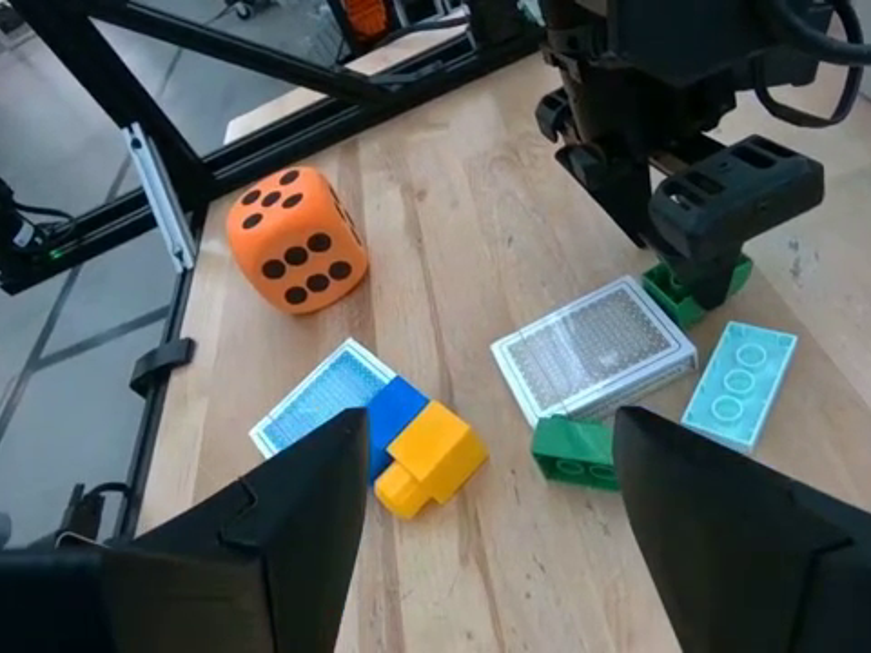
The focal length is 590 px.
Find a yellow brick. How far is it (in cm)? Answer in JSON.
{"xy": [438, 450], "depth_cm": 29.6}
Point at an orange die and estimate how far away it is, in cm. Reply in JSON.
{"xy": [300, 254], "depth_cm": 41.4}
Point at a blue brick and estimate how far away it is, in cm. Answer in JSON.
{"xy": [398, 401], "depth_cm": 32.6}
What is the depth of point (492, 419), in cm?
33.3
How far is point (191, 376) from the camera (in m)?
0.466
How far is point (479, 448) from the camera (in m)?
0.309
